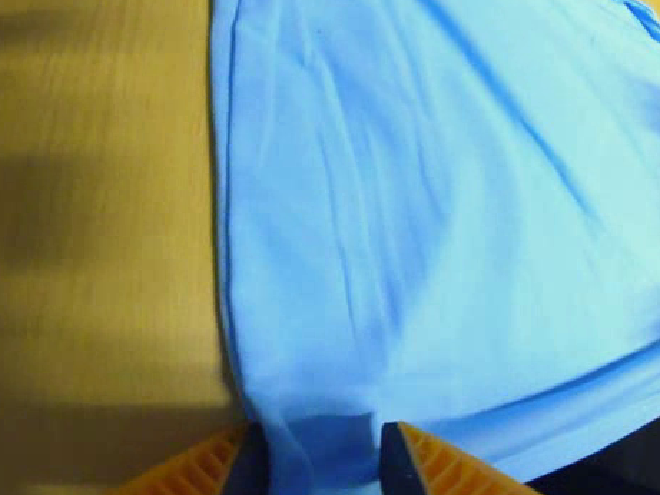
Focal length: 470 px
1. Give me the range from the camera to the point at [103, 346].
12.6cm
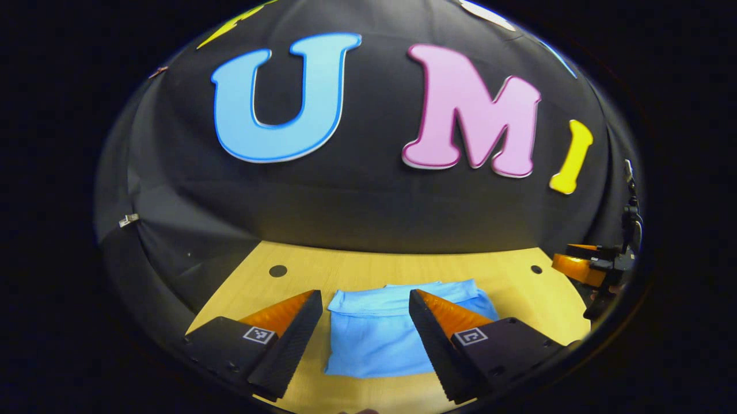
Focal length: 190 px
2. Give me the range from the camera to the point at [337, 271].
49.5cm
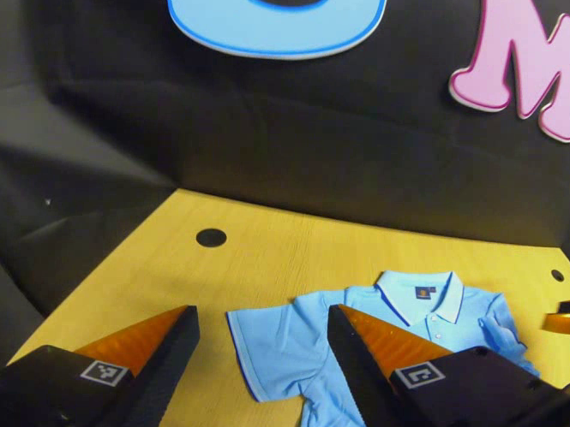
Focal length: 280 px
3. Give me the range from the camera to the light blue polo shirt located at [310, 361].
28.5cm
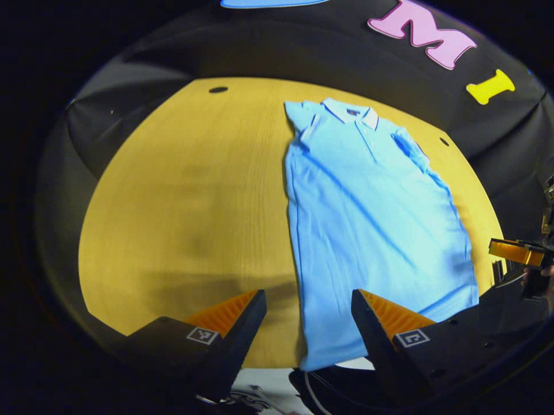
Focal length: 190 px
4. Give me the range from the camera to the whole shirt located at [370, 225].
23.0cm
